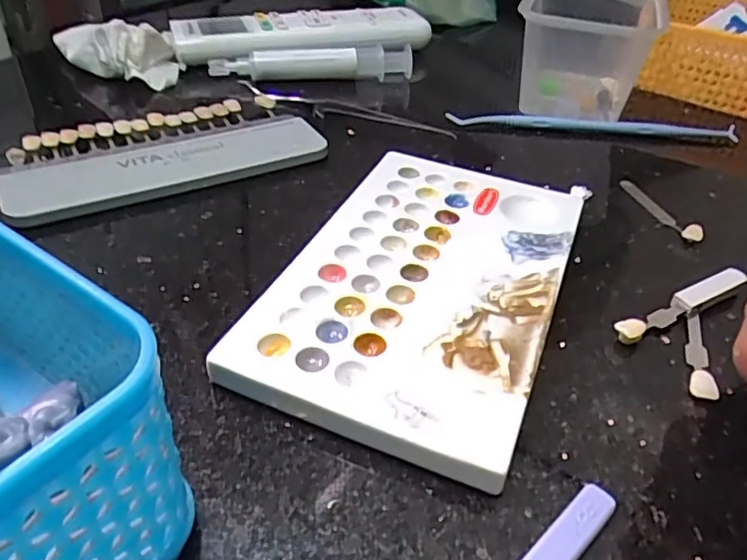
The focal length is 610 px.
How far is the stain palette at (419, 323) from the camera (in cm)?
22.9
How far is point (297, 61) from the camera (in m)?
0.382
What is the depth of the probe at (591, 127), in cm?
34.6
